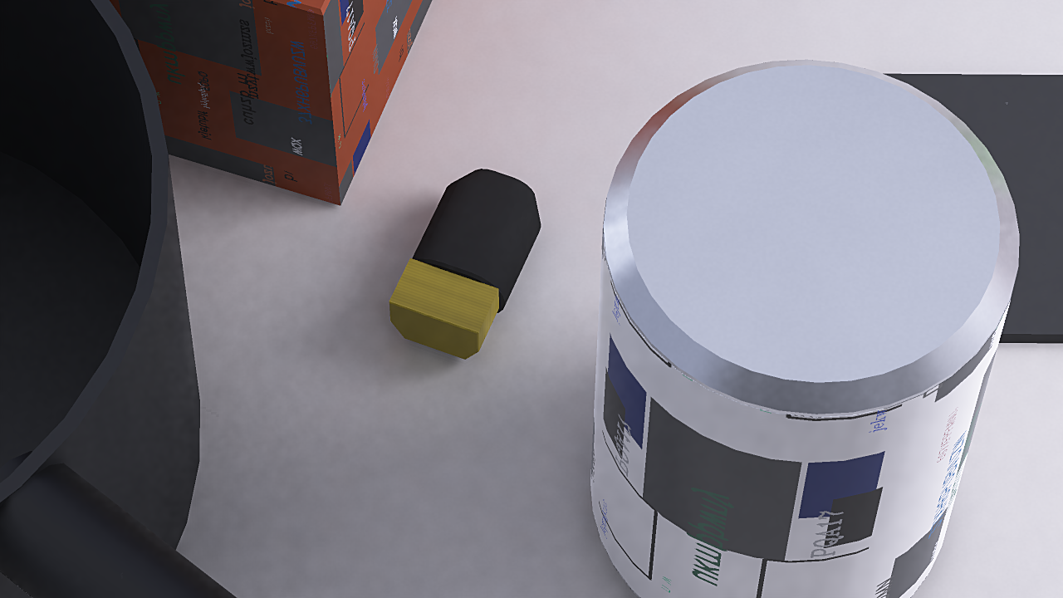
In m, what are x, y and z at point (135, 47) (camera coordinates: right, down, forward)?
(-0.075, -0.047, 0.574)

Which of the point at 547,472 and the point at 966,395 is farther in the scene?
the point at 547,472

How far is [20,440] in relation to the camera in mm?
635

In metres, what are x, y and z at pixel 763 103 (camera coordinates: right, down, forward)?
(0.042, -0.035, 0.551)

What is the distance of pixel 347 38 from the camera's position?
0.631 meters

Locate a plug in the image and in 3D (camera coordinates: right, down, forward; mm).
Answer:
(466, 262), at (-14, -8, 643)

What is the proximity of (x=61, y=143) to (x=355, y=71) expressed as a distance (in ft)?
0.213

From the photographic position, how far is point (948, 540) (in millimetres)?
629

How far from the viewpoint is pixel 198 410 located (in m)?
0.639

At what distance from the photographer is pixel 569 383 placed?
25.47 inches

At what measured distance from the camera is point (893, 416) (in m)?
0.529

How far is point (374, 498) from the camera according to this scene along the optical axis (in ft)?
2.076

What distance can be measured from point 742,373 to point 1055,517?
0.440ft

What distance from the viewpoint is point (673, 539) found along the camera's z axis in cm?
58.3

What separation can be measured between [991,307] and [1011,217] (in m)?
0.020

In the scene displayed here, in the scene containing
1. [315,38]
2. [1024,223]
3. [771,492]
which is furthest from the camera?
[1024,223]

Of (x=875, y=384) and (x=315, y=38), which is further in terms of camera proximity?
(x=315, y=38)

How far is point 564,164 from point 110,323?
10.6 centimetres
